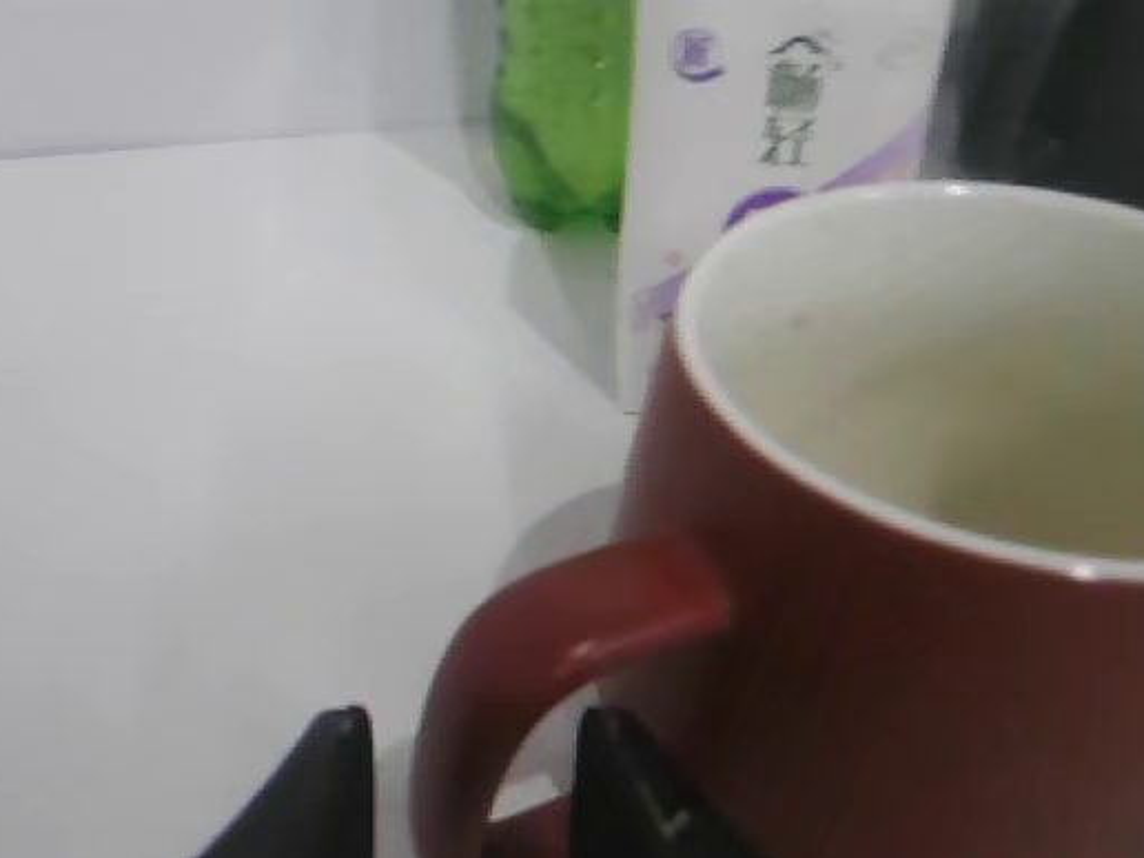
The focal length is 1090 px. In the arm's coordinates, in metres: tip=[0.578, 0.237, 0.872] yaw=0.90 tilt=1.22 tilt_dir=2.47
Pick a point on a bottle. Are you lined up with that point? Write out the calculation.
Bottle: at (566, 49)
Going straight down, the gripper lands at: (466, 783)
Gap right in the image ~ 0.028 m
Gap up in the image ~ 0.222 m
Image right, in the arm's axes = (cos(yaw), sin(yaw)) = (cos(0.90), sin(0.90)) = (0.622, 0.783)
Image up, in the arm's axes = (-sin(yaw), cos(yaw)) = (-0.783, 0.622)
Move = gap right * image right + gap up * image up = 0.028 * (0.622, 0.783) + 0.222 * (-0.783, 0.622) = (-0.156, 0.160) m
Target = tip + move = (0.578, 0.237) + (-0.156, 0.160) = (0.422, 0.397) m
Length of the move = sqrt((-0.156)**2 + 0.160**2) = 0.223 m
Lined up (within 0.02 m)? 0.223 >= 0.02, so no
